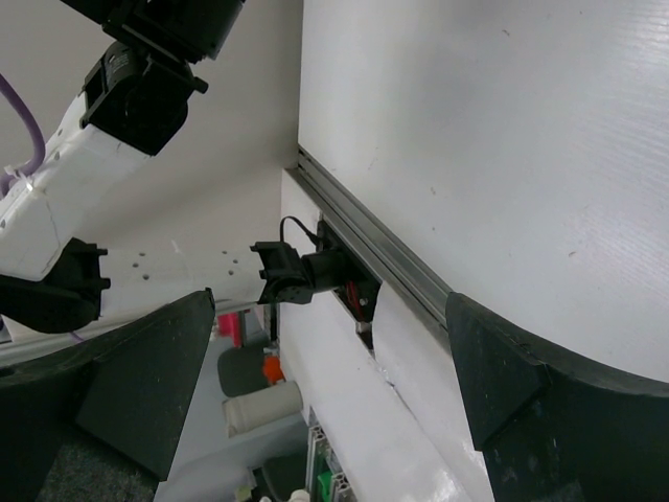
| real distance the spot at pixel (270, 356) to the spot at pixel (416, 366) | 232 centimetres |
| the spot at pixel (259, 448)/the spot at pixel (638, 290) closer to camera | the spot at pixel (638, 290) |
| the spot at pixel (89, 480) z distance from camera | 8 centimetres |
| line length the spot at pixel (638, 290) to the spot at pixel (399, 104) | 30 centimetres |
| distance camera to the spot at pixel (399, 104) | 46 centimetres |
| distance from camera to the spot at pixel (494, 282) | 37 centimetres |
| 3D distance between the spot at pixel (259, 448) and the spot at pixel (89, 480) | 292 centimetres |
